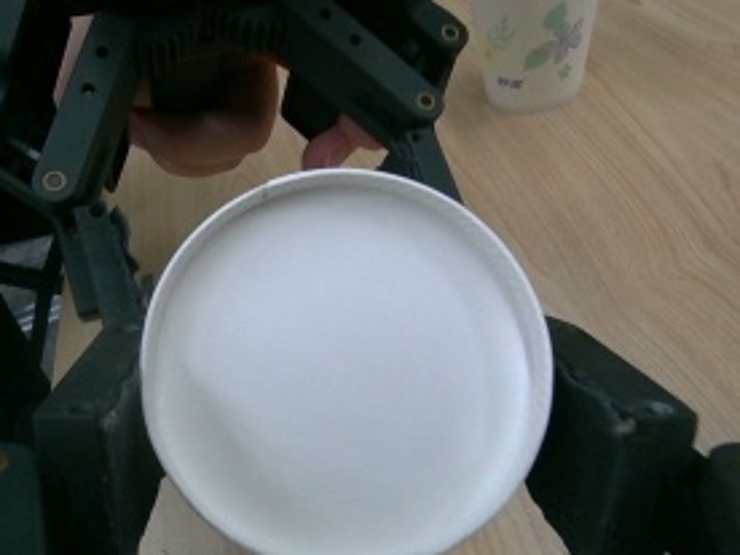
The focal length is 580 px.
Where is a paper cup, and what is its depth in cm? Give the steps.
Position in the image: (347, 365)
Edge pixels: (143, 372), (550, 372)
Size in the image = 550 - 143 = 407 px
True size ≈ 5.5 cm
Depth = focal length · true size / size in the image = 580 · 5.5 / 407 = 7.8 cm
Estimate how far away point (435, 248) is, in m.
0.082
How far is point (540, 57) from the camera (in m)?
0.305
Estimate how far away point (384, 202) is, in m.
0.082
